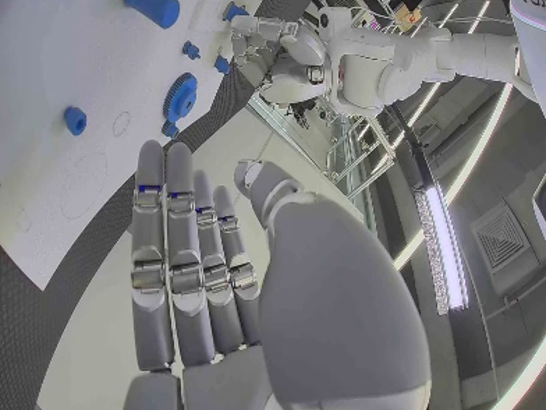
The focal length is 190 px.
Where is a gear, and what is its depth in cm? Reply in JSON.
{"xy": [180, 95], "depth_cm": 20.6}
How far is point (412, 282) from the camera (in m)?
2.02
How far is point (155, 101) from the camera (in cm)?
17.6
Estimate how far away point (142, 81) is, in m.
0.14
